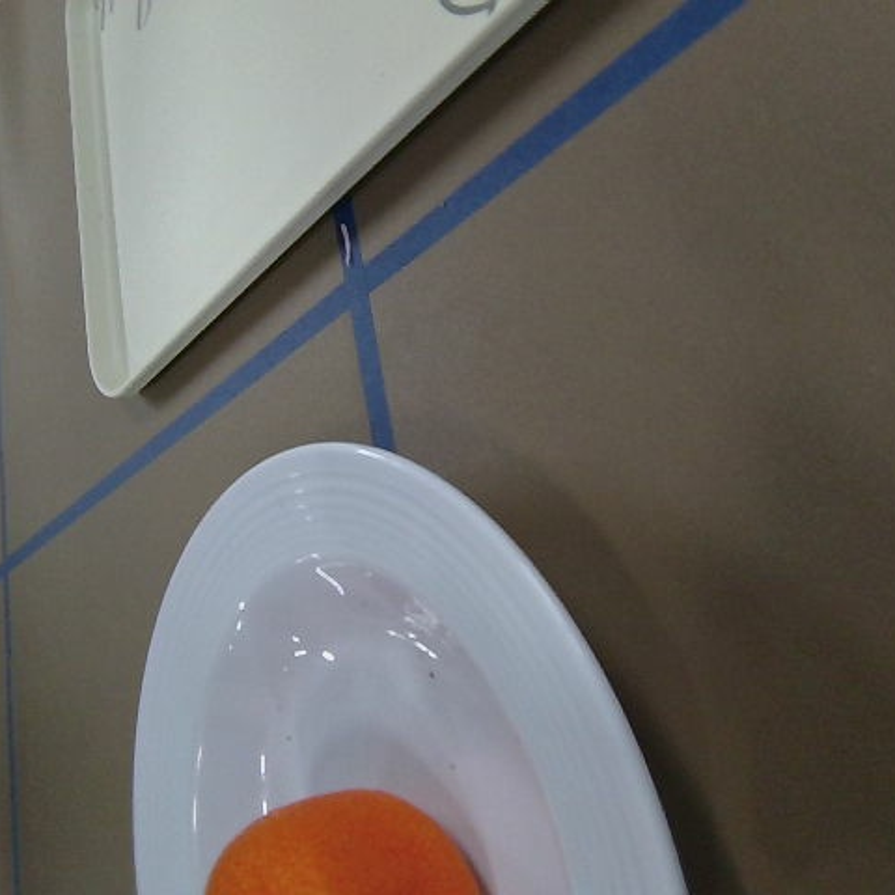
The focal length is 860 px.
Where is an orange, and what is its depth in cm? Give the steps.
Pixel: (353, 839)
Edge pixels: (232, 841), (454, 841)
Size in the image = 454 - 232 = 222 px
Real size ~ 5.6 cm
Distance = focal length * real size / size in the image = 860 * 5.6 / 222 = 21.7 cm
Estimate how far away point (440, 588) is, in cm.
19.0
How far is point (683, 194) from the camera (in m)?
0.186
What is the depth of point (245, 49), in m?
0.338
